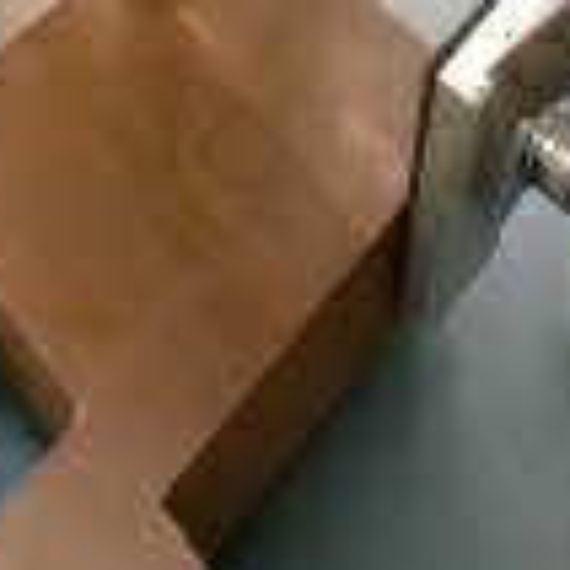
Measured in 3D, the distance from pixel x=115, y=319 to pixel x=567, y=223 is 9.5 centimeters.
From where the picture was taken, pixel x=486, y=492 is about 14.4 centimeters away.
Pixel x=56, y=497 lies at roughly 10.7 centimeters from the camera.
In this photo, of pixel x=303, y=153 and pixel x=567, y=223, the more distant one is pixel x=567, y=223.
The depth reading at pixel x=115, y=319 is 11.9 centimeters.
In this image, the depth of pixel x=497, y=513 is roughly 14.2 centimeters.
